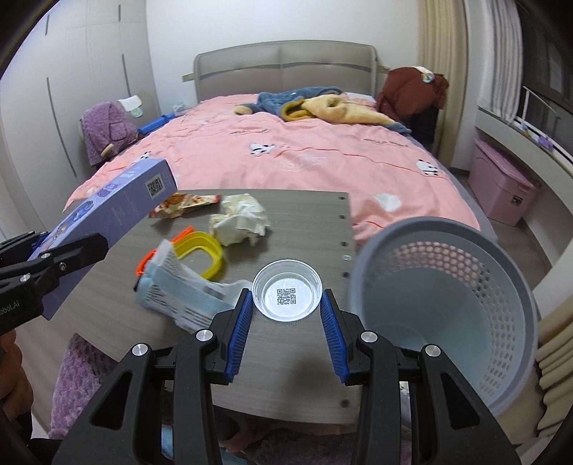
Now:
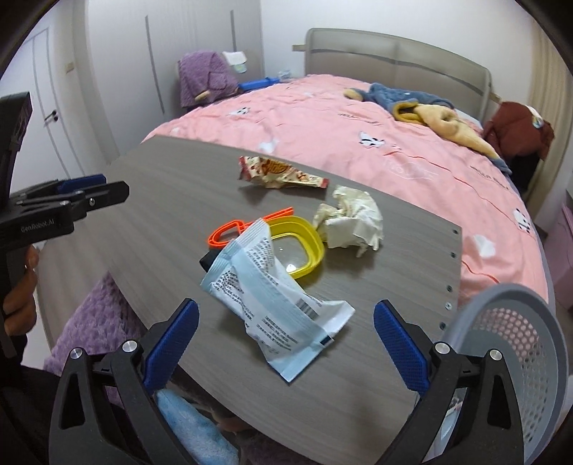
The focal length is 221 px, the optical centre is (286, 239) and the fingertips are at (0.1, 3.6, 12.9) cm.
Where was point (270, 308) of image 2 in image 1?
[185, 299]
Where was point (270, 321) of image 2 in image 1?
[189, 310]
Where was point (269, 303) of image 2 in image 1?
[184, 296]
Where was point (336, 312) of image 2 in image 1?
[238, 290]
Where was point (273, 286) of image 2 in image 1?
[183, 283]
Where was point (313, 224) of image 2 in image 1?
[210, 233]
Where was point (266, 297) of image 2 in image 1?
[180, 292]
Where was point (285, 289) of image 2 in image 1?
[192, 282]
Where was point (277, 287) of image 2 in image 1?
[185, 283]
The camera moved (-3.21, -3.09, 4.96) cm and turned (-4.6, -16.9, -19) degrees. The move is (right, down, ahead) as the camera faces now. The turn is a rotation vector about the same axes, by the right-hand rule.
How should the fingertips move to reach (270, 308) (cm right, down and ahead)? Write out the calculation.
In image 1: (185, 299)
Lens distortion: noticeable, but triangulation still works here
Corrected for the turn = (185, 299) rotated by (4.6, 16.9, 19) degrees = (247, 254)
Disparity in y = 254 - 308 = -54 px
Pixels from centre = 254 - 239 = 15 px
Depth = (focal length * move down - pixels from centre * move ahead) / disparity = (221 * (-3.09) - 15 * 4.96) / (-54) = (-682.89 - 74.4) / (-54) = -757.29 / (-54) = 14.0 cm
Right of the camera: about -1.1 cm
Down from the camera: about 4.5 cm
Offset = (right, down, depth) - fingertips = (-1.1, 4.5, 14.0) - (0.1, 3.6, 12.9) = (-1.2, 0.9, 1.1) cm
Between the fingers? maybe
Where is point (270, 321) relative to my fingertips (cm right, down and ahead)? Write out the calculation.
In image 1: (189, 310)
Lens distortion: noticeable, but triangulation still works here
Corrected for the turn = (189, 310) rotated by (4.6, 16.9, 19) degrees = (247, 264)
Disparity in y = 264 - 321 = -57 px
Pixels from centre = 264 - 239 = 25 px
Depth = (focal length * move down - pixels from centre * move ahead) / disparity = (221 * (-3.09) - 25 * 4.96) / (-57) = (-682.89 - 124) / (-57) = -806.89 / (-57) = 14.2 cm
Right of the camera: about -1.1 cm
Down from the camera: about 5.6 cm
Offset = (right, down, depth) - fingertips = (-1.1, 5.6, 14.2) - (0.1, 3.6, 12.9) = (-1.2, 2.0, 1.3) cm
Between the fingers? no
